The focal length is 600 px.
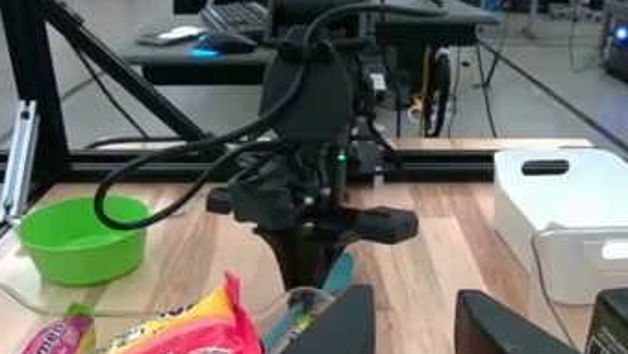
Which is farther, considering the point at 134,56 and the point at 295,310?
the point at 134,56

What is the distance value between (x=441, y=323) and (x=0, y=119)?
142.73 inches

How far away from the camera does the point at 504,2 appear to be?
5.44 meters

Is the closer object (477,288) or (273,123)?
(273,123)

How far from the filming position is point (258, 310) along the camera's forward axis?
1.731 feet

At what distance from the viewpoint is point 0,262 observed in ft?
2.01

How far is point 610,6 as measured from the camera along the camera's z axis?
190.86 inches

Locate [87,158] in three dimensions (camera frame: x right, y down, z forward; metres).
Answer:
(-0.302, -0.023, 0.838)

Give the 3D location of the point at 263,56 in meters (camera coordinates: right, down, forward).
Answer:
(-0.098, -0.241, 1.244)

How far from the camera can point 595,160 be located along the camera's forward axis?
0.68 meters

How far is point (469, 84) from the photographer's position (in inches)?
176.13

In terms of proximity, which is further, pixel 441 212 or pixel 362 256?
pixel 441 212

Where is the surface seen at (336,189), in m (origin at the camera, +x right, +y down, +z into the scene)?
(0.019, 0.011, 0.481)

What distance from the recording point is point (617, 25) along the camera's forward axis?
4764 millimetres

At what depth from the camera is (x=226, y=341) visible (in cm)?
28.6

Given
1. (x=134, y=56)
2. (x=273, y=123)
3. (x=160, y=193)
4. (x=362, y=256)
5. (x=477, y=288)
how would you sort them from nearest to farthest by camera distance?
1. (x=273, y=123)
2. (x=477, y=288)
3. (x=362, y=256)
4. (x=160, y=193)
5. (x=134, y=56)

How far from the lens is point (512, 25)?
5850mm

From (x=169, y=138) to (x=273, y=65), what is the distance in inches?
20.45

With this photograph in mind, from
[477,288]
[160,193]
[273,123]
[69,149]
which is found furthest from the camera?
[69,149]

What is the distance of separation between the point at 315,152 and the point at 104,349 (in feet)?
0.67

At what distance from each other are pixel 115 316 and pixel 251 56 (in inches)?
31.84

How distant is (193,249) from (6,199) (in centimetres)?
24.2

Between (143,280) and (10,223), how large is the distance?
218mm
